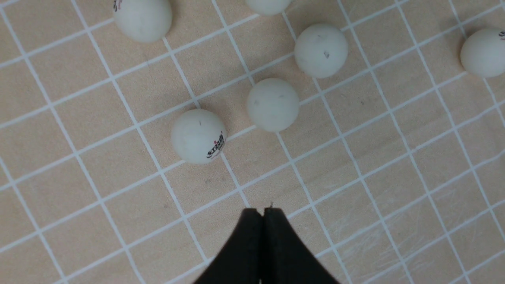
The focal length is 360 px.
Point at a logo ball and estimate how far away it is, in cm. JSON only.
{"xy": [198, 135], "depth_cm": 24.0}
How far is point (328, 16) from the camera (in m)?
0.296
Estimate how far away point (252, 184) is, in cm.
28.4
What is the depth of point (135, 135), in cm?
27.1
